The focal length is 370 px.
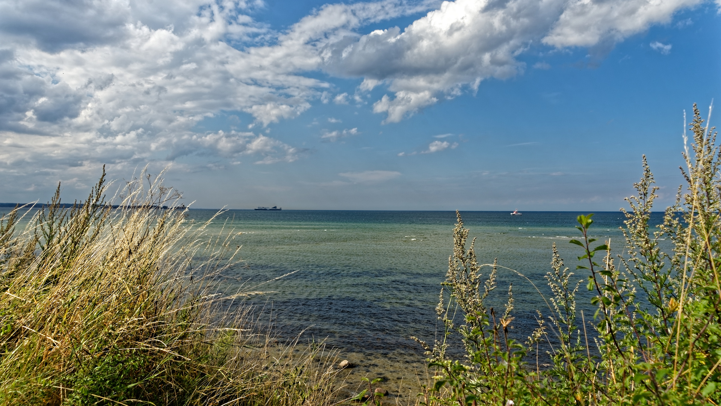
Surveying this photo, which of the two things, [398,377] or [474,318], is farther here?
[398,377]

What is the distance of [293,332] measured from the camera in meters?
10.5

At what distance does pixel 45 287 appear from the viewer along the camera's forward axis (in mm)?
3893

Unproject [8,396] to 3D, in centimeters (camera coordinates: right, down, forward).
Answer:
(-255, 140, 266)

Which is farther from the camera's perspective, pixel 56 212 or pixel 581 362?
pixel 56 212

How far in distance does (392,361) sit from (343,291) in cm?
717

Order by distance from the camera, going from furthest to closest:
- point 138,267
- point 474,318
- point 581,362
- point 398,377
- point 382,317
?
1. point 382,317
2. point 398,377
3. point 138,267
4. point 581,362
5. point 474,318

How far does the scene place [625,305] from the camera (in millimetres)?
2475

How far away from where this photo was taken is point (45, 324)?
3277 millimetres

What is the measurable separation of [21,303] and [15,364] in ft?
2.42

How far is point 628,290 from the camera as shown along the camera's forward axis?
3242mm

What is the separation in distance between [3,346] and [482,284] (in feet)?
42.4

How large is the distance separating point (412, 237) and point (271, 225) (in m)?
34.5

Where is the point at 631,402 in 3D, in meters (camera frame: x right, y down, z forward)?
(1.65, 1.21, 2.23)

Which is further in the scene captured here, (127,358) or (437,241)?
(437,241)

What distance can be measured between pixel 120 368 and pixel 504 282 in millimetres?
16456

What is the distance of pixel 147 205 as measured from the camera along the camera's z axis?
5.28 meters

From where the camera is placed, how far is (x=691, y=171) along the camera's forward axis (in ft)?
7.76

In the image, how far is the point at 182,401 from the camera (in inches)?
145

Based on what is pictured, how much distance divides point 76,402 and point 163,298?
1537 millimetres

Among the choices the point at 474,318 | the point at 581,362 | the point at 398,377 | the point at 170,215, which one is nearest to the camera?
the point at 474,318

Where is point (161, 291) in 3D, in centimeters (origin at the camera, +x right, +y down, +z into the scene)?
(-242, 108, 446)

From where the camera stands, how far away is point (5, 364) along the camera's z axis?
292cm
